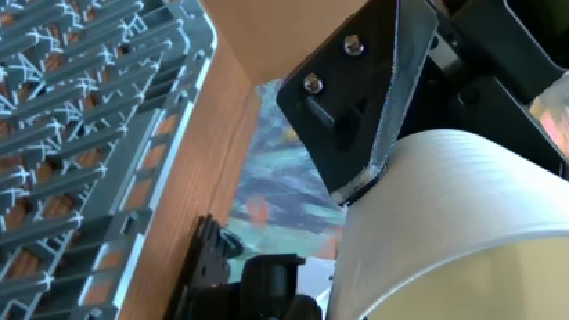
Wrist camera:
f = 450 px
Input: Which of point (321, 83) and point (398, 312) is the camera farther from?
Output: Point (321, 83)
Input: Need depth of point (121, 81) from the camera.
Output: 54.5 centimeters
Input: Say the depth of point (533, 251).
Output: 11.6 centimeters
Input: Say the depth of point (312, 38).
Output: 87.5 centimeters
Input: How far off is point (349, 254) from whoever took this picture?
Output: 9.1 centimeters
